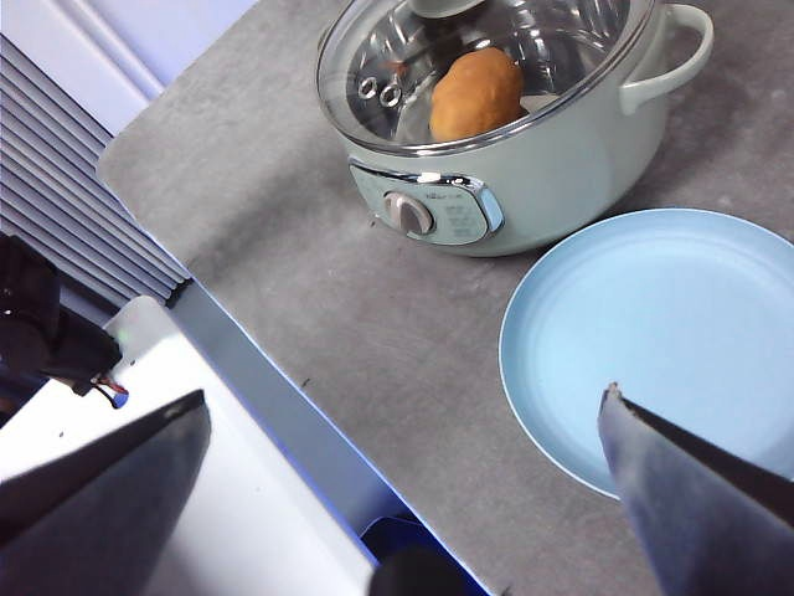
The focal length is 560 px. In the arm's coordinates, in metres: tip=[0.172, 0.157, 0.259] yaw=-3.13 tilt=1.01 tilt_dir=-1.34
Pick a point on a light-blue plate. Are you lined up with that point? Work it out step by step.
Light-blue plate: pixel (668, 303)
Where the gripper would land if it went straight down: (542, 571)
Offset right in the image ≈ 0.105 m
Offset up in the image ≈ 0.156 m
Image right, in the arm's axes = (cos(yaw), sin(yaw)) = (cos(-3.13), sin(-3.13)) = (-1.000, -0.012)
Image up, in the arm's axes = (-sin(yaw), cos(yaw)) = (0.012, -1.000)
Move = offset right × image right + offset up × image up = 0.105 × (-1.000, -0.012) + 0.156 × (0.012, -1.000) = (-0.103, -0.157) m
Goal = tip + move = (0.172, 0.157) + (-0.103, -0.157) = (0.069, 0.000) m
Length of the move = √((-0.103)² + (-0.157)²) = 0.188 m
Lined up (within 0.02 m)? 0.188 ≥ 0.02, so no
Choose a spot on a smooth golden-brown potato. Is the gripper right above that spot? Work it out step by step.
Smooth golden-brown potato: pixel (475, 98)
Where the gripper would land if it went straight down: (542, 571)
Offset right in the image ≈ 0.005 m, ignoring height (the point only appears left of the landing spot because of the viewpoint)
Offset up in the image ≈ 0.285 m
Image right, in the arm's axes = (cos(yaw), sin(yaw)) = (cos(-3.13), sin(-3.13)) = (-1.000, -0.012)
Image up, in the arm's axes = (-sin(yaw), cos(yaw)) = (0.012, -1.000)
Move = offset right × image right + offset up × image up = 0.005 × (-1.000, -0.012) + 0.285 × (0.012, -1.000) = (-0.002, -0.285) m
Goal = tip + move = (0.172, 0.157) + (-0.002, -0.285) = (0.170, -0.128) m
Length of the move = √((-0.002)² + (-0.285)²) = 0.285 m
Lined up (within 0.02 m)? 0.285 ≥ 0.02, so no
